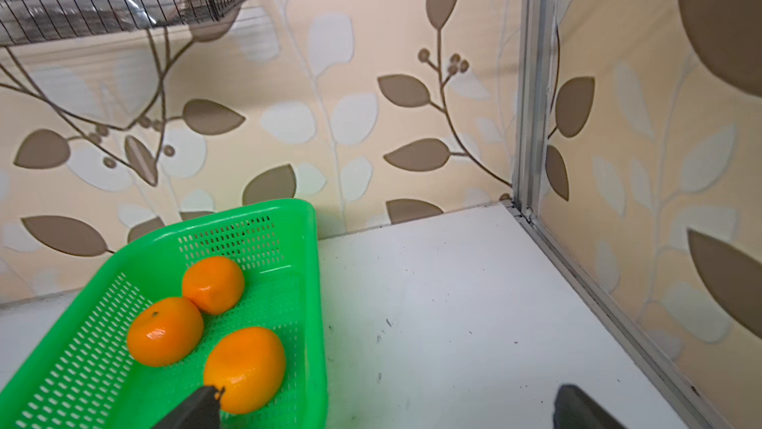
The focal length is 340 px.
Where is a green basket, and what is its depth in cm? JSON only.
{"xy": [80, 400], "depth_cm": 32.9}
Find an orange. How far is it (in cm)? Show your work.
Pixel: (245, 363)
Opposite edges: (225, 337), (269, 400)
Apparent size = √((269 - 225)² + (400 - 337)²) = 77 px
Actual size ≈ 7.3 cm
Distance = focal length · actual size / apparent size = 340 · 7.3 / 77 = 32.2 cm
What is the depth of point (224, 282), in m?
0.43
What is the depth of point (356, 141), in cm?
56.1
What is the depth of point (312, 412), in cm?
23.6
